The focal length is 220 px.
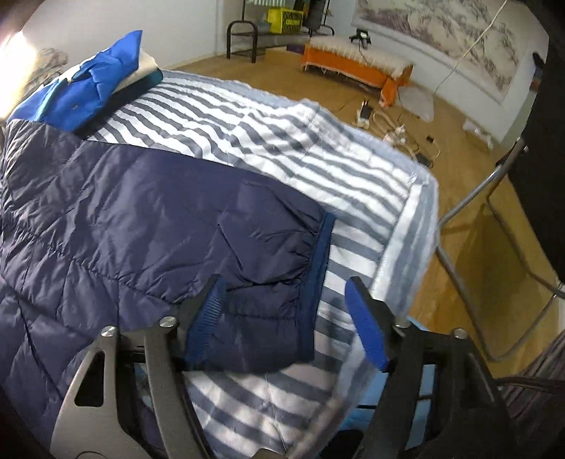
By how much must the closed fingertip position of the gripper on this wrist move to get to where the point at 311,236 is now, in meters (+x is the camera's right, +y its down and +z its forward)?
(0.022, -0.026, 0.029)

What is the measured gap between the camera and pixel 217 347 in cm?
11.3

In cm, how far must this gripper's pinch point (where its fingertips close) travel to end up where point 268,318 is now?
2.7

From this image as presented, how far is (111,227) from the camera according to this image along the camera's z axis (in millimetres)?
143

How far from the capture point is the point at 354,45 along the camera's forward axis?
47.01 inches

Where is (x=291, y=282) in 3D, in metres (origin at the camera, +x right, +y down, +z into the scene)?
(0.006, 0.039, 0.142)

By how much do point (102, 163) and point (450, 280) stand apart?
32.52 inches

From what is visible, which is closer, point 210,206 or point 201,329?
point 201,329

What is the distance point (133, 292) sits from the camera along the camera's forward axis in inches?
4.72

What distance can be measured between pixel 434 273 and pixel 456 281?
90 mm

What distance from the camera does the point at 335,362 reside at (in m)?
0.118

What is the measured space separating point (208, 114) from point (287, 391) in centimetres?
31.1

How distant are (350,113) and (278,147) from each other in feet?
3.385

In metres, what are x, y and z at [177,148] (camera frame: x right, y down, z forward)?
(-0.112, -0.080, 0.203)

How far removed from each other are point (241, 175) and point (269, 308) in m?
0.108

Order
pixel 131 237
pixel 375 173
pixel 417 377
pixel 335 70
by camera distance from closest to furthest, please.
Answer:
pixel 417 377
pixel 131 237
pixel 375 173
pixel 335 70

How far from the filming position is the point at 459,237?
600 millimetres

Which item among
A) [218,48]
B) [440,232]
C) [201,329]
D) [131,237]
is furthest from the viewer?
[218,48]

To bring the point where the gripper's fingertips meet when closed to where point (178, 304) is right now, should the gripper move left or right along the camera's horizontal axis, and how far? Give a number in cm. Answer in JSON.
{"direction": "left", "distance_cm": 6.8}

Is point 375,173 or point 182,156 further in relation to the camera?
point 375,173

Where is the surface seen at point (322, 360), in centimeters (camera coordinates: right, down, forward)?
(2.6, 8.8, 11.9)

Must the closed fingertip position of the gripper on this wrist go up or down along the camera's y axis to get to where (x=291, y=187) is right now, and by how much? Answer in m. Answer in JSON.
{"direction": "up", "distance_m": 0.065}

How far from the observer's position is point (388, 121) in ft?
3.533

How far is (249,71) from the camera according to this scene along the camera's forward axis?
127.1 cm

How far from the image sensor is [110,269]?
0.405ft

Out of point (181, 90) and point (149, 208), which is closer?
point (149, 208)

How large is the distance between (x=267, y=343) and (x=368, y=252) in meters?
0.102
